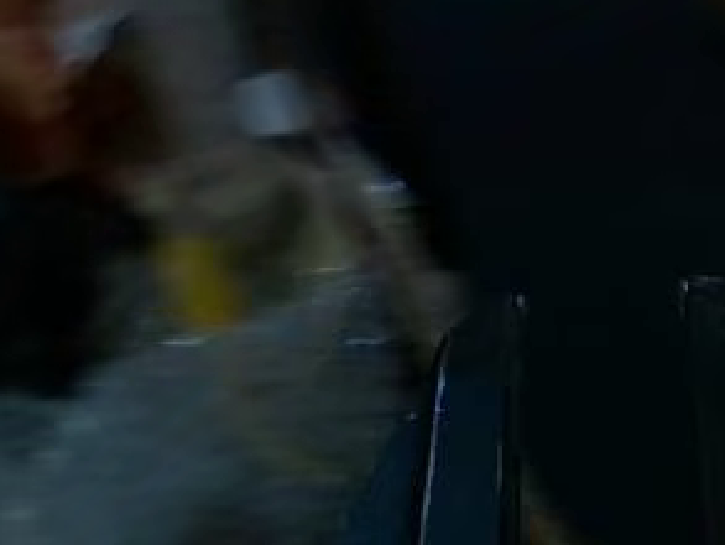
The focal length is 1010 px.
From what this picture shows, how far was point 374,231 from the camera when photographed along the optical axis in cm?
29.7

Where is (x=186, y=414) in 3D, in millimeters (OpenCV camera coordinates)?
(-40, 33, 250)

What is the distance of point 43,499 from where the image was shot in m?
0.257

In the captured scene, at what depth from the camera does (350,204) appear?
302mm

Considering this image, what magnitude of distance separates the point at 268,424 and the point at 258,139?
0.318ft

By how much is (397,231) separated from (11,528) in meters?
0.122

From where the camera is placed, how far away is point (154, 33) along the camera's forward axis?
1.019ft

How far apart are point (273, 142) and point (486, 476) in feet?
0.796

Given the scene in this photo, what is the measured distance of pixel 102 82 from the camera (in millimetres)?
307

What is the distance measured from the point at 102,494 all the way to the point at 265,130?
0.117 metres

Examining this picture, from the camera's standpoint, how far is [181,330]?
0.963ft

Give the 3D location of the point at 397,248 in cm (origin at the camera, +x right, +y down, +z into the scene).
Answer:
(1.0, -0.7, 29.5)

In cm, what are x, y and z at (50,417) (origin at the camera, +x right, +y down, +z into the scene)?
(-7.6, 3.5, 27.0)

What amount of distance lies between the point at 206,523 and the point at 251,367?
0.124 ft

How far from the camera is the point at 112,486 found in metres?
0.248

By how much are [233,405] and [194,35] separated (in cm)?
12.0

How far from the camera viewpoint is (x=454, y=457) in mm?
80

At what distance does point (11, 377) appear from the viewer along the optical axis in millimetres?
325
